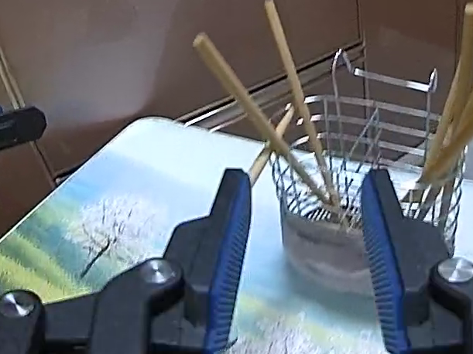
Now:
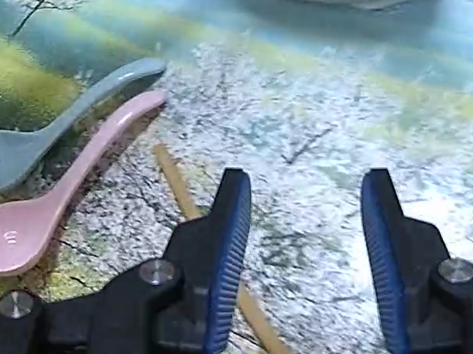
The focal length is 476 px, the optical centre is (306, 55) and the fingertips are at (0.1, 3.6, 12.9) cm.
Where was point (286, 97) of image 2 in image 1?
out of view
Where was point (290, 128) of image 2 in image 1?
out of view
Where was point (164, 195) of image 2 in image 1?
out of view
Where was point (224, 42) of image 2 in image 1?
[283, 319]
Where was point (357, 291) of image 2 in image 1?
out of view
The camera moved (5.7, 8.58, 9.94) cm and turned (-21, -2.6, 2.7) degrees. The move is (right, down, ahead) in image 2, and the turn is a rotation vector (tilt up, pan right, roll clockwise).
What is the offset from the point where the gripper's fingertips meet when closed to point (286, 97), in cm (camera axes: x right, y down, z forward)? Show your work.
Same point in image 1: out of view, so can't triangulate
Depth ≈ 25.9 cm
Right of the camera = (x - centre x) * depth / focal length = (286 - 306) * 25.9 / 476 = -1.1 cm
Down from the camera = (y - centre y) * depth / focal length = (97 - 55) * 25.9 / 476 = 2.3 cm
From the fingertips = (right, down, depth) - fingertips = (-1.1, 2.3, 25.9) - (0.1, 3.6, 12.9) = (-1.2, -1.3, 13.0) cm
Would closing now pinch that exact spot? no
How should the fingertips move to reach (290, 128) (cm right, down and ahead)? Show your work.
Same point in image 1: out of view, so can't triangulate
Depth ≈ 24.4 cm
Right of the camera = (x - centre x) * depth / focal length = (290 - 306) * 24.4 / 476 = -0.8 cm
Down from the camera = (y - centre y) * depth / focal length = (128 - 55) * 24.4 / 476 = 3.7 cm
From the fingertips = (right, down, depth) - fingertips = (-0.8, 3.7, 24.4) - (0.1, 3.6, 12.9) = (-0.9, 0.1, 11.5) cm
Would closing now pinch that exact spot? no
